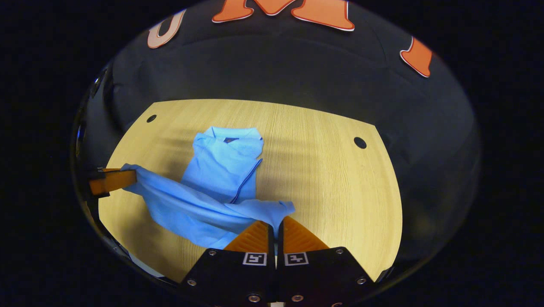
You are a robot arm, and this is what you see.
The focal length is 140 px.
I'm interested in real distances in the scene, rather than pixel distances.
Quick check: how far is pixel (305, 200) from pixel (381, 170)?
30.2 centimetres
Quick check: how far is pixel (348, 213) from pixel (364, 99)?
43.5 centimetres
Quick check: how far is pixel (177, 153) from pixel (364, 89)?
63.4 centimetres
How far into the scene is pixel (352, 122), counting from the camera?
49.7 centimetres
As seen in the photo, which lies farther from the camera: pixel (177, 153) or pixel (305, 200)?
pixel (177, 153)
